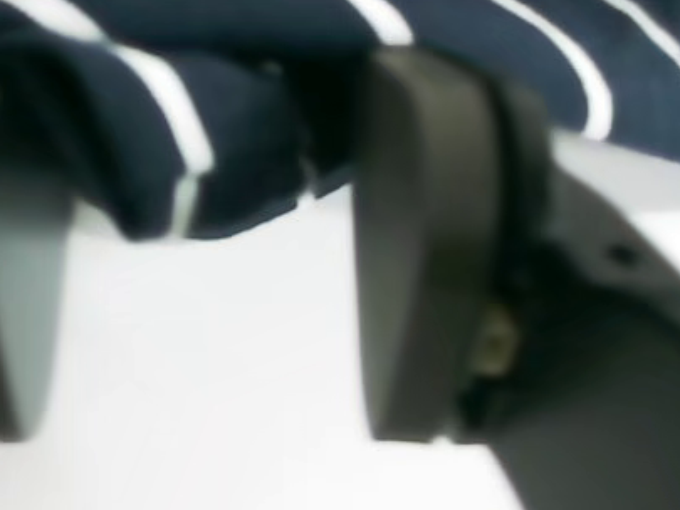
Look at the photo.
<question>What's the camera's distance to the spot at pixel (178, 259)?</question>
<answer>150 millimetres, roughly.</answer>
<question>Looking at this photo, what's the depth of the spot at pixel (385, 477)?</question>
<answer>I'd say 158 millimetres.</answer>
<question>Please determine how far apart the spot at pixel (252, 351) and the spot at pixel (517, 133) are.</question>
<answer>Straight line: 77 millimetres.</answer>
